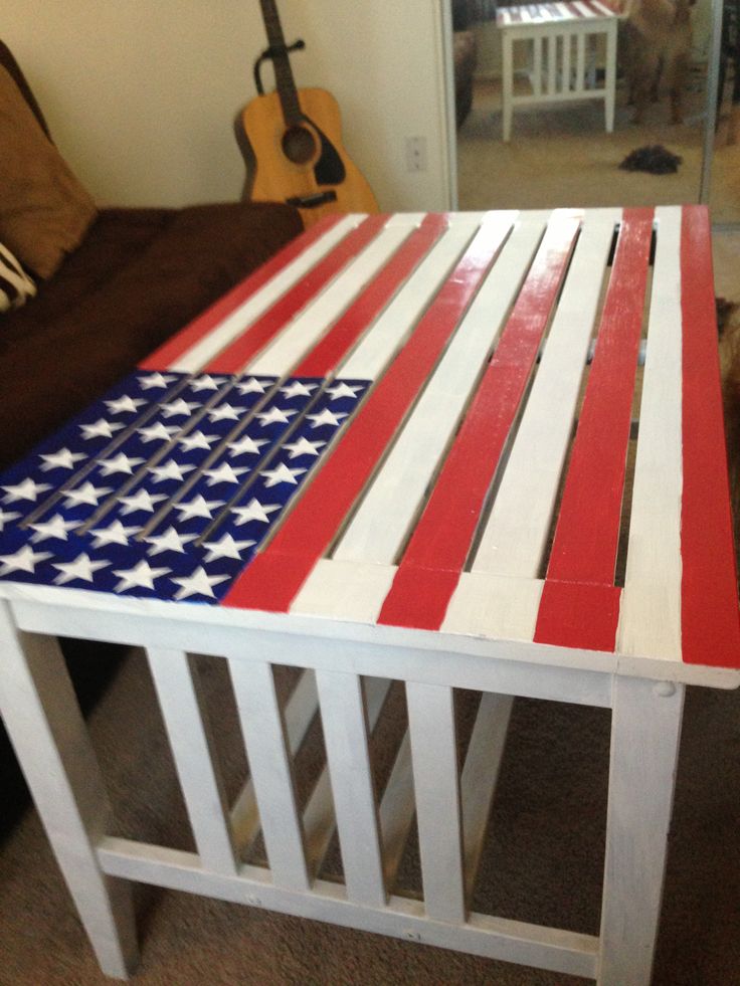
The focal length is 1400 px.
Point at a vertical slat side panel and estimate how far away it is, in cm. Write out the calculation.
Pixel: (436, 800)
Edges: (428, 685), (446, 921)
Apparent size = √((446 - 428)² + (921 - 685)²) = 237 px
Actual size ≈ 26.8 cm
Depth = focal length × actual size / apparent size = 1400 × 26.8 / 237 = 158.3 cm
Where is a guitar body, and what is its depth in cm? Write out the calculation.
Pixel: (304, 156)
Edges: (254, 99), (350, 211)
Apparent size = √((350 - 254)² + (211 - 99)²) = 148 px
Actual size ≈ 40.8 cm
Depth = focal length × actual size / apparent size = 1400 × 40.8 / 148 = 385.9 cm
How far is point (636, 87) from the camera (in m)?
4.32
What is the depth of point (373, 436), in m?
1.79
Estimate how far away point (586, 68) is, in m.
4.30
